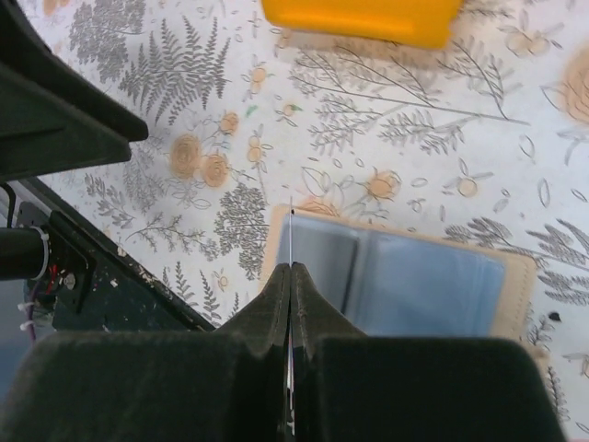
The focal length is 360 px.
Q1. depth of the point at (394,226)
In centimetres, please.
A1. 21.4cm

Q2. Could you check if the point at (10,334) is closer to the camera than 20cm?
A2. no

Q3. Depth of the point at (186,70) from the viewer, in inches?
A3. 12.6in

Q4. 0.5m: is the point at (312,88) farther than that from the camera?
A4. no

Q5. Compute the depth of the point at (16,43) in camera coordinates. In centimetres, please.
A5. 21.1cm

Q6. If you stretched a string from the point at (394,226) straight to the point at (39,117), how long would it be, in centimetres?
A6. 20.8cm

